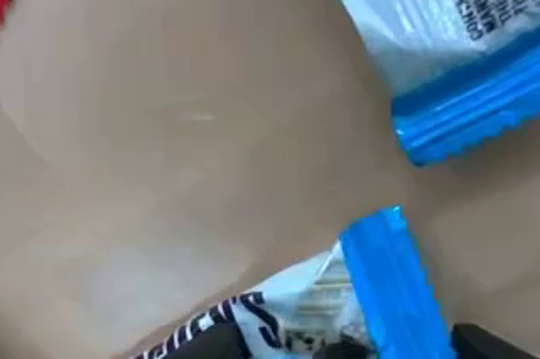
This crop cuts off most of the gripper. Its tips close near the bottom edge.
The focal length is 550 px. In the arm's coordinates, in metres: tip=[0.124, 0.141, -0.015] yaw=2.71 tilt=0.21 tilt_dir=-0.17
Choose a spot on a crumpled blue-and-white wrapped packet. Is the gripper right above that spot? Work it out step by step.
Crumpled blue-and-white wrapped packet: pixel (264, 344)
Where the gripper would land: (352, 351)
Error right in the image ≈ -0.016 m
Error up in the image ≈ 0.005 m
Image right, in the arm's axes = (cos(yaw), sin(yaw)) = (cos(2.71), sin(2.71)) = (-0.908, 0.418)
Image up, in the arm's axes = (-sin(yaw), cos(yaw)) = (-0.418, -0.908)
Move = error right · image right + error up · image up = -0.016 · (-0.908, 0.418) + 0.005 · (-0.418, -0.908) = (0.012, -0.011) m
New position = tip + move = (0.124, 0.141) + (0.012, -0.011) = (0.136, 0.130) m
Length of the move = √(0.012² + (-0.011)²) = 0.016 m
Lined up (within 0.02 m)? 0.016 < 0.02, so yes
